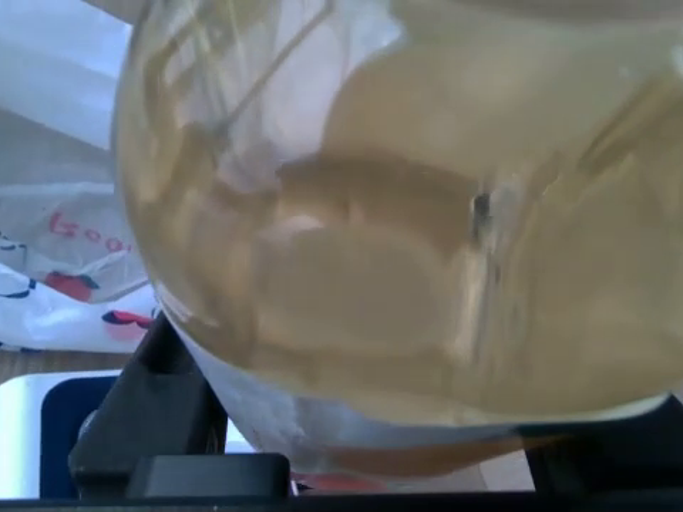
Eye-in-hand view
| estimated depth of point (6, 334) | 0.197 metres |
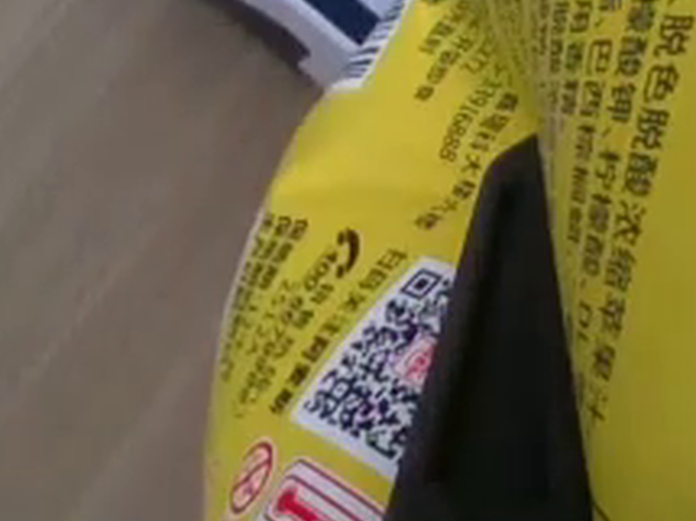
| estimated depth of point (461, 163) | 0.121 metres |
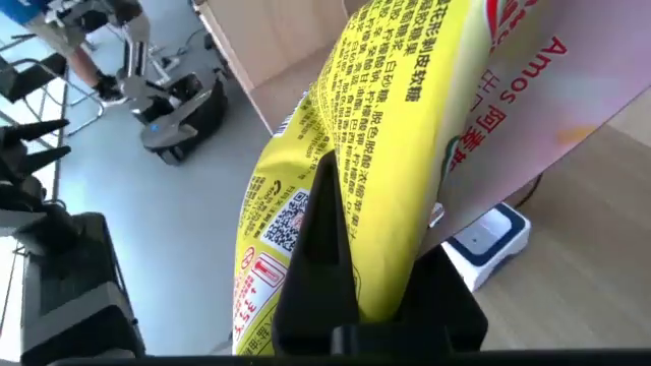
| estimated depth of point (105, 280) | 0.556 metres |
